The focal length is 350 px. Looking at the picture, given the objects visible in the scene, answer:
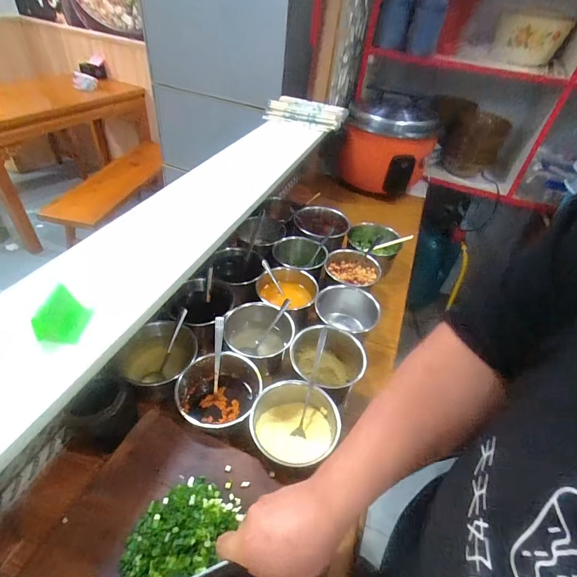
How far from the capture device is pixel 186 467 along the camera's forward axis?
493 millimetres

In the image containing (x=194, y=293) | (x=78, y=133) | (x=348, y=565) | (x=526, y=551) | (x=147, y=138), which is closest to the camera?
(x=526, y=551)

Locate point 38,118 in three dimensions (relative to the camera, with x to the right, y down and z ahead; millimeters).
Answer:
(-1217, -826, 1692)

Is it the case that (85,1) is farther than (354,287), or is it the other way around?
(85,1)

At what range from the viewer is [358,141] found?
1086 mm

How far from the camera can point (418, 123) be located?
1.077m

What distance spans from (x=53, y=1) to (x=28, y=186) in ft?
3.516

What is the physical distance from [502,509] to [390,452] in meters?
0.142

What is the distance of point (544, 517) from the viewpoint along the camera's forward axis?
18.0 centimetres

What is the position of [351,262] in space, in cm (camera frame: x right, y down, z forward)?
(15.5, -6.5, 85.4)

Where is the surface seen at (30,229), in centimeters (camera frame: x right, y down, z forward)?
(-136.9, -31.5, 184.5)

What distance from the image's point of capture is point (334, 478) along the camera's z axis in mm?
352

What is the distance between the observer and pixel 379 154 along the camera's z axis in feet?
3.713

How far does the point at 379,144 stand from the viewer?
108.2 centimetres

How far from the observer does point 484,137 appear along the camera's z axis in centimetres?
136.6

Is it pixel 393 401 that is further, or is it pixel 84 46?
pixel 84 46

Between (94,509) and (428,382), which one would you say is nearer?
(428,382)

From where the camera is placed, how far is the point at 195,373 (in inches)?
23.33

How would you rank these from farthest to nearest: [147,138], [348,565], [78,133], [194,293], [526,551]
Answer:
[147,138], [78,133], [194,293], [348,565], [526,551]

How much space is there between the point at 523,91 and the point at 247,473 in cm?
160.1

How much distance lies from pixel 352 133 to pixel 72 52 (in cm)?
193.5

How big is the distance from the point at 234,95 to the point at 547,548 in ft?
7.523

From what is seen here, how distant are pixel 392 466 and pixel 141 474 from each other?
1.114ft
